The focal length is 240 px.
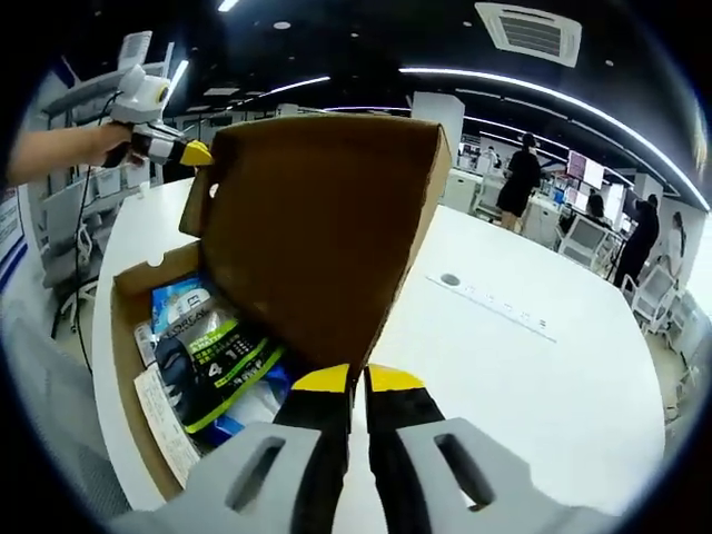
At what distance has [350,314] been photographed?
0.487 ft

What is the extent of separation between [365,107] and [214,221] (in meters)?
6.48

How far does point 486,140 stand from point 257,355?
6.69 metres

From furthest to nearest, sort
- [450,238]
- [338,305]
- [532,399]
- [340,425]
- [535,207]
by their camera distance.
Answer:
[535,207]
[450,238]
[532,399]
[338,305]
[340,425]

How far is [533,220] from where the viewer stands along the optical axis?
219.5cm

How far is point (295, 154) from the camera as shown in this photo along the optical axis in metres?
0.18

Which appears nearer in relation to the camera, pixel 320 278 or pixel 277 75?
pixel 320 278

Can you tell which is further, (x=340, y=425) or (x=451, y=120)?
(x=451, y=120)

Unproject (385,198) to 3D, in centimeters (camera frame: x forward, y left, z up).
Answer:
(13.6, -1.7, 3.8)

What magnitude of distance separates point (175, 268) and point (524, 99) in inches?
219.68

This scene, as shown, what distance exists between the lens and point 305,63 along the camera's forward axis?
3.39 meters

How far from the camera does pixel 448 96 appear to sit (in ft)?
13.74

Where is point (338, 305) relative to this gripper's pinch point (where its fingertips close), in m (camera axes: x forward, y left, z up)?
(0.026, 0.023, 0.027)

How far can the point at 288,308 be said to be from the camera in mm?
179

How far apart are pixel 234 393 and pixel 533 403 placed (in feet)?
1.09

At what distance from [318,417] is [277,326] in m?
0.13

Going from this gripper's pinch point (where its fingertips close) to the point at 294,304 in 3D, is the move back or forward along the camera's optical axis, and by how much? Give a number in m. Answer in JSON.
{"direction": "forward", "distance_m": 0.048}

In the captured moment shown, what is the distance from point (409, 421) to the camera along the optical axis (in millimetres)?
63

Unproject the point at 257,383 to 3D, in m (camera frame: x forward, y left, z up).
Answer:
(0.168, 0.084, -0.102)

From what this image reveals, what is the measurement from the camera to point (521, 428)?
16.6 centimetres

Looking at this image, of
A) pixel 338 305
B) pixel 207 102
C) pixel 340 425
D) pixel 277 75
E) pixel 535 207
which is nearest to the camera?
pixel 340 425

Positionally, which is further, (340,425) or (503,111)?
(503,111)

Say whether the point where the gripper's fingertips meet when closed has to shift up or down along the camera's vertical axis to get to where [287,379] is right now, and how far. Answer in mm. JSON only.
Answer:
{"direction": "down", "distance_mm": 35}

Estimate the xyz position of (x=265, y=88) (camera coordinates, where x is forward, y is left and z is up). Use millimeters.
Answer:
(4581, 2419, 4620)

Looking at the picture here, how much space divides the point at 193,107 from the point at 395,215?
24.135 feet

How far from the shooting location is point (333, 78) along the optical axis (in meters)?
4.13

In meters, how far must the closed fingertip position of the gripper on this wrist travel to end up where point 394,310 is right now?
0.22
